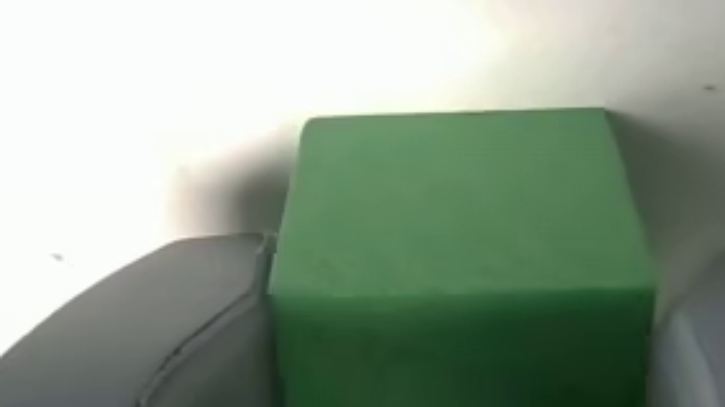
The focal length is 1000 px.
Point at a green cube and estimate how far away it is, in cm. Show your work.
Position in the image: (462, 321)
Endpoints: (272, 327), (651, 327)
Size in pixels = 651 − 272 = 379 px
Physical size ≈ 3.8 cm
Distance = focal length × physical size / size in pixels = 1000 × 3.8 / 379 = 10.0 cm
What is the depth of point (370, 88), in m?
0.133
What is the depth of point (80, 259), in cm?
15.7
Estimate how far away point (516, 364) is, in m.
0.101
